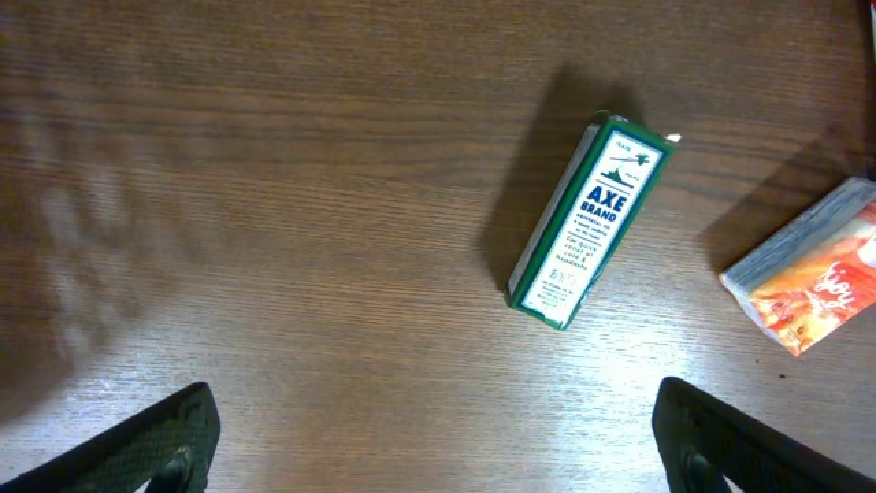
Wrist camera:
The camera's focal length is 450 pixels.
<question>Figure out the distance from the fingertips to the orange carton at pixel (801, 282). Answer in a sentence.</question>
<answer>The orange carton is located 19.7 centimeters from the end effector's fingertips.</answer>
<question>In its own camera frame, must the tool tip rise or drop to point straight at the green-and-white box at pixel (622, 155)? Answer in a sentence.</question>
<answer>Judging by the wrist camera, the tool tip reaches alignment with the green-and-white box by moving up.</answer>
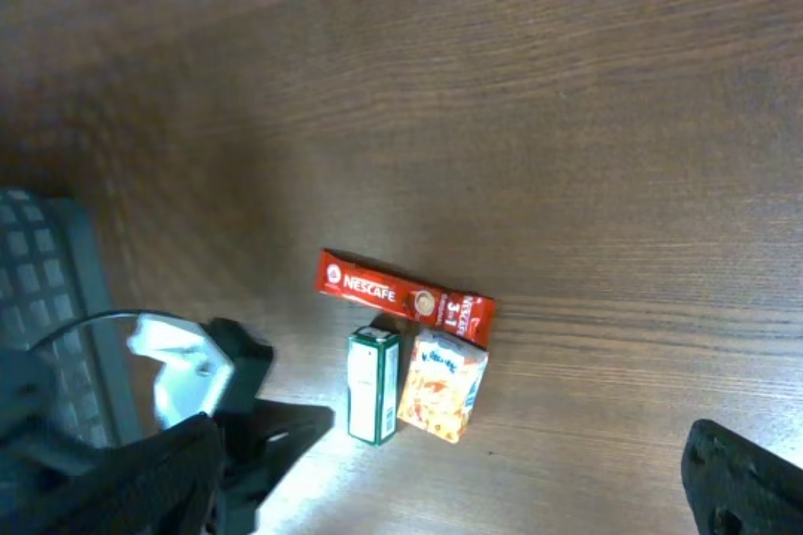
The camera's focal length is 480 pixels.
<question>Figure out the distance from the fingertips to the box at pixel (373, 342). Answer in a sentence.</question>
<answer>The box at pixel (373, 342) is located 28.2 centimeters from the end effector's fingertips.</answer>
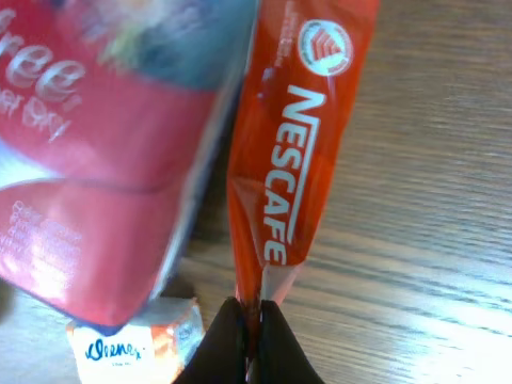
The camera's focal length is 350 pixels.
<question>Figure out the distance from the fingertips to the packet at pixel (313, 35). Answer in a sentence.</question>
<answer>The packet at pixel (313, 35) is located 9.0 centimeters from the end effector's fingertips.</answer>
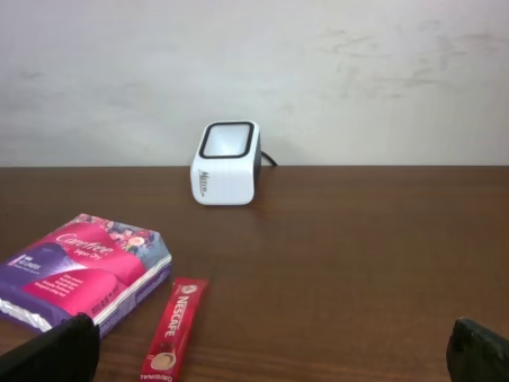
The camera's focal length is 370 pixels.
<question>Figure out the distance from the fingertips to the red stick pack. Answer in a sentence.</question>
<answer>The red stick pack is located 22.7 centimeters from the end effector's fingertips.</answer>
